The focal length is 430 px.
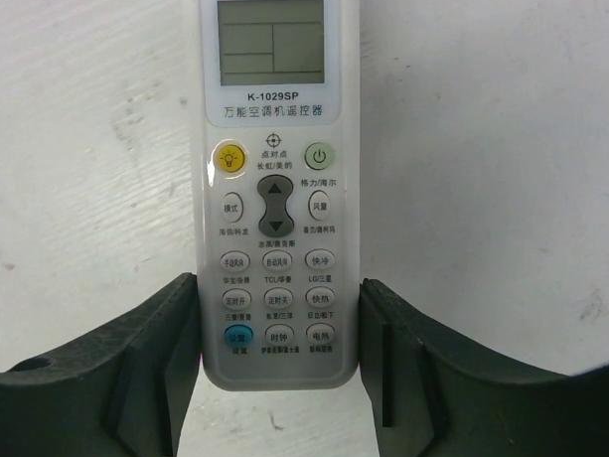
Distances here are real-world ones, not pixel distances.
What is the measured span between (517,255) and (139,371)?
0.157 meters

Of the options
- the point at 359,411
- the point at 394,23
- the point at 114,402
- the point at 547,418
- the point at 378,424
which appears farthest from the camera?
the point at 359,411

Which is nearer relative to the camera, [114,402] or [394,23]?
[114,402]

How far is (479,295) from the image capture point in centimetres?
18.4

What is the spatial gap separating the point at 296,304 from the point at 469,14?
128 millimetres

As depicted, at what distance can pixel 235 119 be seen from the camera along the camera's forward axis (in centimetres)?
12.0

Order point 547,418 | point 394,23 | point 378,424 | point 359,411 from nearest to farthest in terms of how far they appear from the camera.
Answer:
point 547,418 < point 378,424 < point 394,23 < point 359,411

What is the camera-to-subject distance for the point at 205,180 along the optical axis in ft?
0.400

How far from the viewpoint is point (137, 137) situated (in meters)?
0.174

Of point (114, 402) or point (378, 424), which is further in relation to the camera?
point (378, 424)

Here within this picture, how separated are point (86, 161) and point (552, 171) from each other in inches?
7.48

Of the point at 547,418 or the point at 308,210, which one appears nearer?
the point at 547,418

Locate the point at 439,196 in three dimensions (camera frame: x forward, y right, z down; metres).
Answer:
(0.177, 0.055, -0.013)

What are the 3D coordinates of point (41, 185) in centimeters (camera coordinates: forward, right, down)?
(17.8, -11.2, -1.8)

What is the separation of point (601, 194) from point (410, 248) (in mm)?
79

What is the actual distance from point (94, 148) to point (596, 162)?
0.203 meters

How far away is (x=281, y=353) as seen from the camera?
131 mm

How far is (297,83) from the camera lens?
11.9 centimetres

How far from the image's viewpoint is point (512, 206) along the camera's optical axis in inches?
6.99

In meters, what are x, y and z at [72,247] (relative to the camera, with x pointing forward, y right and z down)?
(0.182, -0.101, 0.008)

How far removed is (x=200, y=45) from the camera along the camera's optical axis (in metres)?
0.117

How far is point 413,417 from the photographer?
0.279ft

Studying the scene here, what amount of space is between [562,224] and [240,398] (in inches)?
6.16
